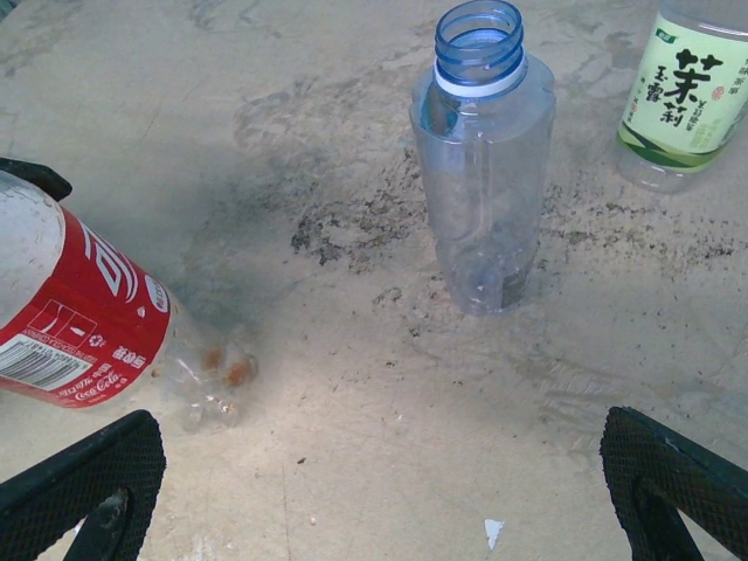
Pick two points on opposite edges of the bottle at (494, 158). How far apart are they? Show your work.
Real size ≈ 5.4 cm
Endpoints: (417, 148), (545, 165)
Size in the image = √((545 - 417)² + (165 - 148)²) = 129 px
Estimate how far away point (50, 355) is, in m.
0.17
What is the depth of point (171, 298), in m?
0.23
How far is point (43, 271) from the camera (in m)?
0.16
